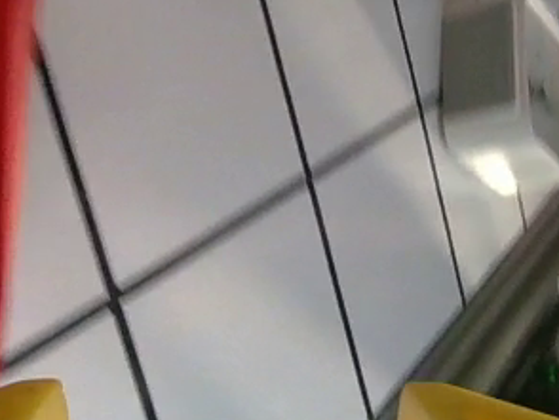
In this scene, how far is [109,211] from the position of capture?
0.656 ft

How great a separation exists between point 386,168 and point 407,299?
0.057 metres

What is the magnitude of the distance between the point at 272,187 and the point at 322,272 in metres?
0.041

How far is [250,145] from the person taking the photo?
9.86 inches

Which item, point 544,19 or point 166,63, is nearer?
point 166,63

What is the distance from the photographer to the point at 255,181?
0.252 m

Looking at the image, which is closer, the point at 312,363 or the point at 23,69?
the point at 23,69

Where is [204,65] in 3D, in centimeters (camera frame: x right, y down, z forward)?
(-2.4, -4.6, 23.4)

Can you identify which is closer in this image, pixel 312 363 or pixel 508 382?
pixel 312 363

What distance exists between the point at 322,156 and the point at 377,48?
6.8cm

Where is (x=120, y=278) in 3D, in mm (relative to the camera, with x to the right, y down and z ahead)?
(-43, 18, 203)

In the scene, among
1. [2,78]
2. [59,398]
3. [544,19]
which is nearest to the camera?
[59,398]

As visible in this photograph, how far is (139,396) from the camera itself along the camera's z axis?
20.7cm

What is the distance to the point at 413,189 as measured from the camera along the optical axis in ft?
1.128

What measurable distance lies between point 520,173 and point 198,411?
22.9 cm

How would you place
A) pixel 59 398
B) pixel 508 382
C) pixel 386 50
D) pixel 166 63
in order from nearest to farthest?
1. pixel 59 398
2. pixel 166 63
3. pixel 386 50
4. pixel 508 382

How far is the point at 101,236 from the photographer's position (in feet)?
0.648

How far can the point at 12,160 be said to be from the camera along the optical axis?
169mm

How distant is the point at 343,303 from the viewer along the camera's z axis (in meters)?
0.292

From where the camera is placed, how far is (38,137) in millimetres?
182

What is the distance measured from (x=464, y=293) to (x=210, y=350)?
0.614 ft

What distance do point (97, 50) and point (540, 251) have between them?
1.155 feet

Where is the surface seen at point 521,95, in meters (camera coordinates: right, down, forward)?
(0.109, -0.052, 0.345)
